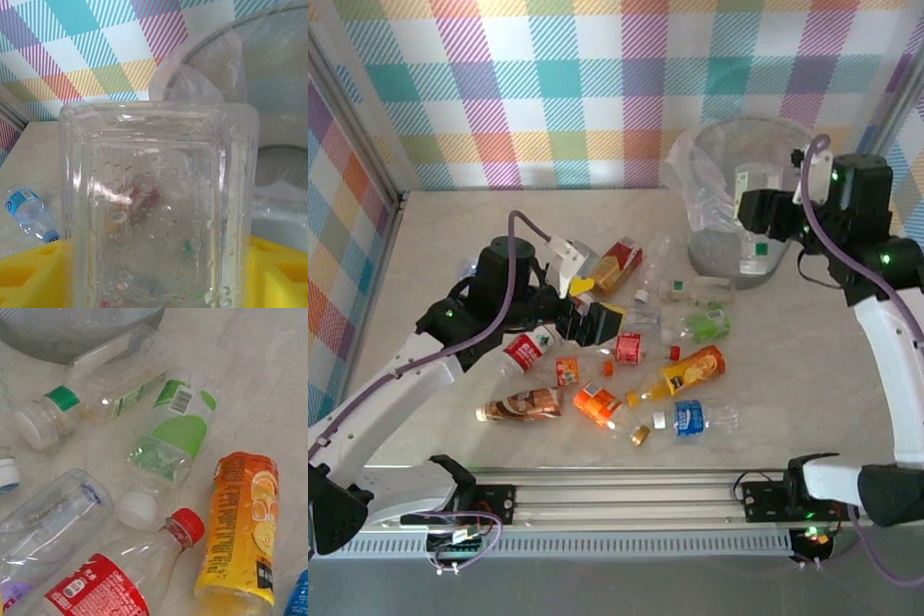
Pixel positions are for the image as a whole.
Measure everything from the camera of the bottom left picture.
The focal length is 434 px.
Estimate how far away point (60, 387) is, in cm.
38.5
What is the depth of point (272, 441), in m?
0.48
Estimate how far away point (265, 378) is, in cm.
53.3
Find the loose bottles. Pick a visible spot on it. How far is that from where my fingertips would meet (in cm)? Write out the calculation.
Where the fingertips would meet: pixel (215, 589), depth ≈ 9.3 cm
Loose bottles: pixel (242, 524), depth ≈ 34.7 cm
Ahead = object depth − fingertip depth = 34.7 − 9.3 = 25.4 cm
Right of the fingertips ≈ 2.4 cm
Down from the fingertips ≈ 4.3 cm
Distance = √(ahead² + right² + down²) = √(25.4² + 2.4² + 4.3²) = 25.9 cm
